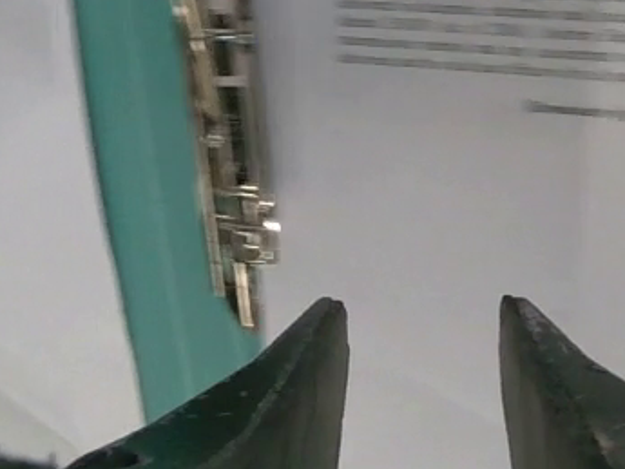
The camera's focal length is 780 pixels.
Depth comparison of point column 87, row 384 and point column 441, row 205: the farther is point column 87, row 384.
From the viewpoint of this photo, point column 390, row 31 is 18.9 cm away.
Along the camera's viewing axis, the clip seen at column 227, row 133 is 21.3 cm out.
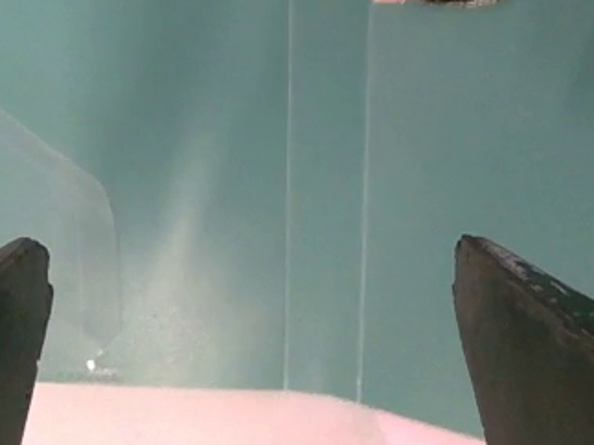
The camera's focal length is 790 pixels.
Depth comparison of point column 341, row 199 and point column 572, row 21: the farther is point column 341, row 199.
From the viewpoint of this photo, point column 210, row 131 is 21.4 cm away.
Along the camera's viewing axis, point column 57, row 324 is 24.9 cm out.
